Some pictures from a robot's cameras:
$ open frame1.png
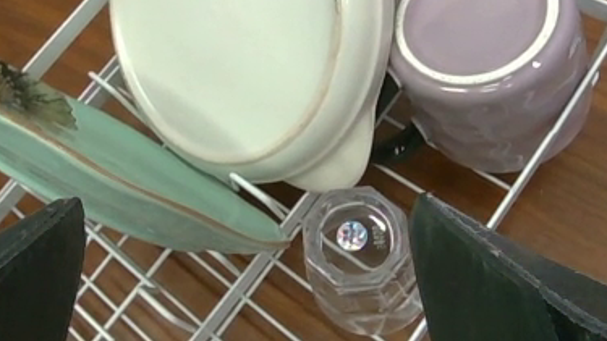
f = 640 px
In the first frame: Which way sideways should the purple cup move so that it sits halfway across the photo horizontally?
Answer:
Left.
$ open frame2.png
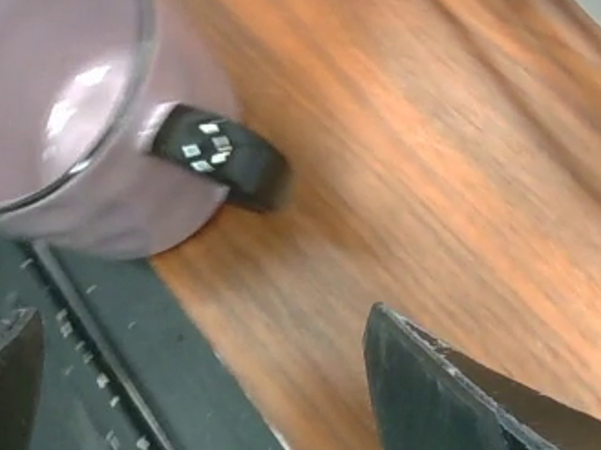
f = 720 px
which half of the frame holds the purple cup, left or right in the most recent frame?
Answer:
Left.
